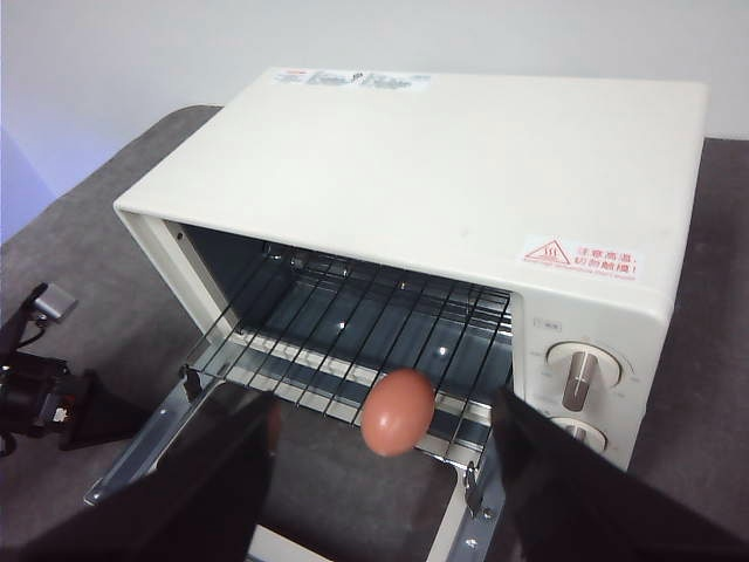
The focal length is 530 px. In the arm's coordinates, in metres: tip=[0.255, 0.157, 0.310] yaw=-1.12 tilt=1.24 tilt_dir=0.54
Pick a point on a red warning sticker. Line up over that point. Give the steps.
Red warning sticker: pixel (581, 258)
Going straight down, the gripper lands at: (444, 552)
Error right in the image: about 0.078 m
Error up in the image: about 0.125 m
Image right, in the arm's axes = (cos(yaw), sin(yaw)) = (cos(-1.12), sin(-1.12)) = (0.436, -0.900)
Image up, in the arm's axes = (-sin(yaw), cos(yaw)) = (0.900, 0.436)
Move = error right * image right + error up * image up = 0.078 * (0.436, -0.900) + 0.125 * (0.900, 0.436) = (0.147, -0.016) m
Target = tip + move = (0.255, 0.157) + (0.147, -0.016) = (0.402, 0.141) m
Length of the move = sqrt(0.147^2 + (-0.016)^2) = 0.148 m
Lined up already (within 0.02 m)? 0.148 >= 0.02, so no
